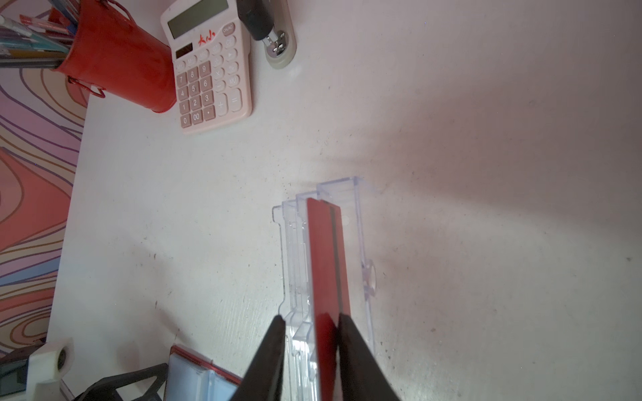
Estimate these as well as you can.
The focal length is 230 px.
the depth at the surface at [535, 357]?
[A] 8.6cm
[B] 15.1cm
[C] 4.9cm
[B] 15.1cm
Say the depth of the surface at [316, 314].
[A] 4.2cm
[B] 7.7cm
[B] 7.7cm
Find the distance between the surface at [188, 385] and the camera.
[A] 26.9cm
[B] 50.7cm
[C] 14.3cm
[A] 26.9cm
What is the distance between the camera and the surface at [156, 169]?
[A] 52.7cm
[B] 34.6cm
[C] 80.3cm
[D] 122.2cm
[B] 34.6cm
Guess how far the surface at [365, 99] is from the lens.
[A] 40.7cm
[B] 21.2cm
[B] 21.2cm
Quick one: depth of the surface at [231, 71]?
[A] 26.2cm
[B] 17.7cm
[A] 26.2cm
